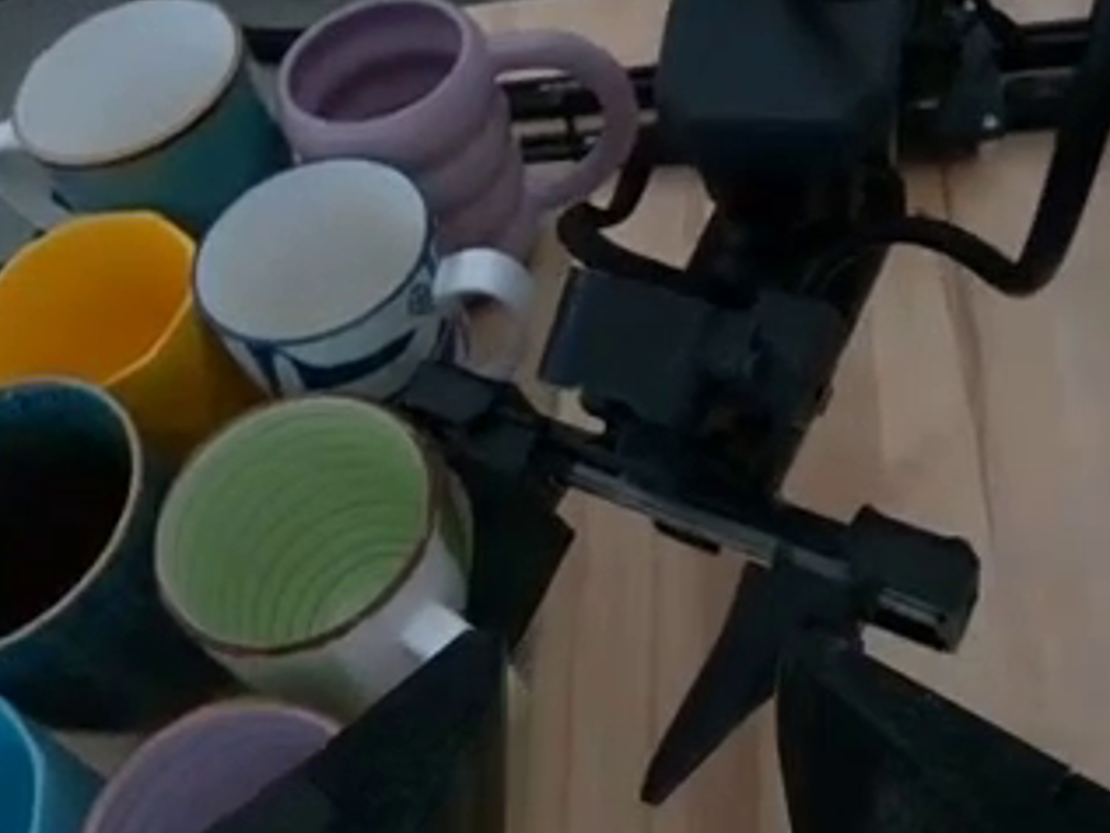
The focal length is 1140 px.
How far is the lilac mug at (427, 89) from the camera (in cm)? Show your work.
Actual span ~ 12.9 cm
Endpoints: (319, 23), (594, 191)
Span in the image = sqrt((594 - 319)**2 + (191 - 23)**2) = 322 px
Depth = focal length * actual span / span in the image = 1140 * 12.9 / 322 = 45.7 cm
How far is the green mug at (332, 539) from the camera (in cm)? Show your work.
Actual span ~ 8.4 cm
Endpoints: (201, 644), (436, 456)
Span in the image = sqrt((436 - 201)**2 + (644 - 456)**2) = 301 px
Depth = focal length * actual span / span in the image = 1140 * 8.4 / 301 = 31.8 cm
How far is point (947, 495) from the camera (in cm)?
56.7
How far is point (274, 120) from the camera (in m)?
0.441
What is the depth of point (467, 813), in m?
0.081
